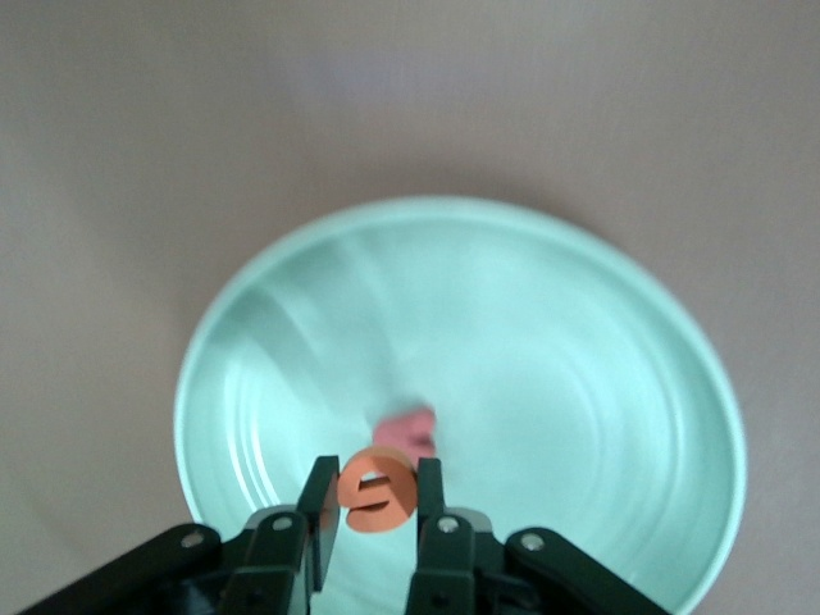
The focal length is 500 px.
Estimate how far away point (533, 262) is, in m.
0.161
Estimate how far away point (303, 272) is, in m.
0.168
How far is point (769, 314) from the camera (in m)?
0.166
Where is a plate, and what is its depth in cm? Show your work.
Position in the image: (577, 387)
Endpoints: (192, 342), (741, 433)
Apparent size = sqrt((741 - 192)^2 + (433 - 342)^2) = 556 px
Actual size: about 18.2 cm
Distance = focal length * actual size / apparent size = 500 * 18.2 / 556 = 16.4 cm
